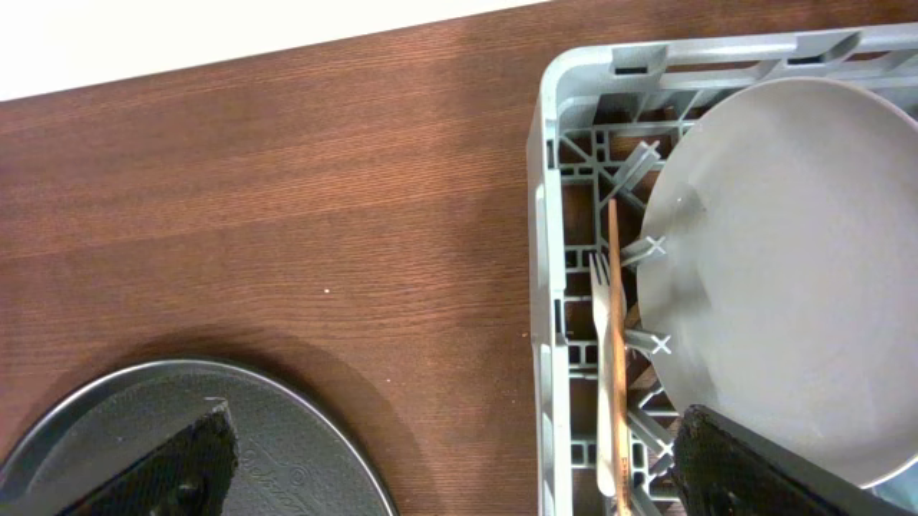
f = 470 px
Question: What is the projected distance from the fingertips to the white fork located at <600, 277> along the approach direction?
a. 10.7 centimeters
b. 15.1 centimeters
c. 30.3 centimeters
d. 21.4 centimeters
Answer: d. 21.4 centimeters

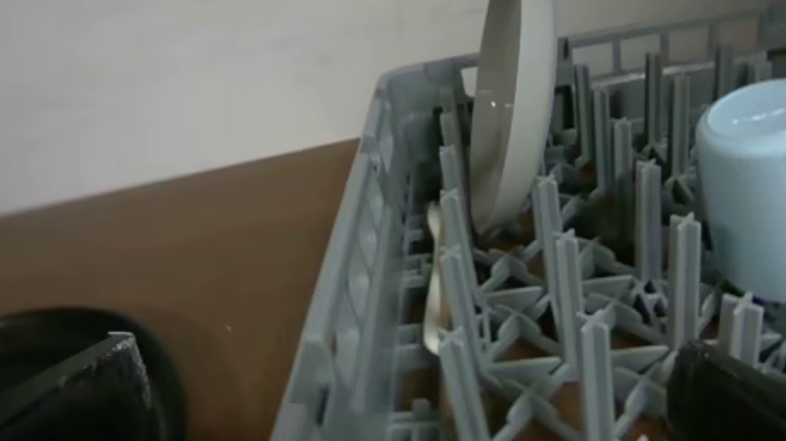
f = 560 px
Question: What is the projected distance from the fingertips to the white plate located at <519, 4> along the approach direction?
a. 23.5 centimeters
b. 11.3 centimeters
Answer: a. 23.5 centimeters

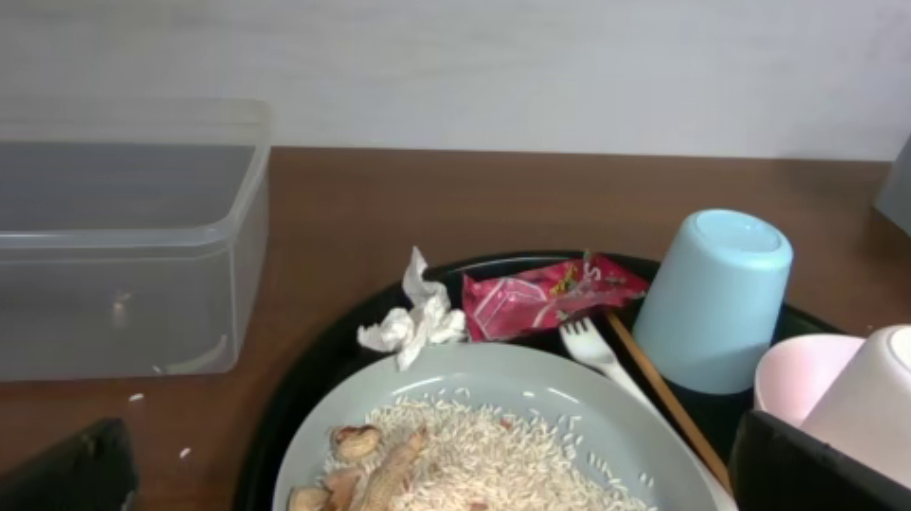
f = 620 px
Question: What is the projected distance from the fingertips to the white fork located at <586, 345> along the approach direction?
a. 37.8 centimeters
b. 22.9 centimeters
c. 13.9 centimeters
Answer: b. 22.9 centimeters

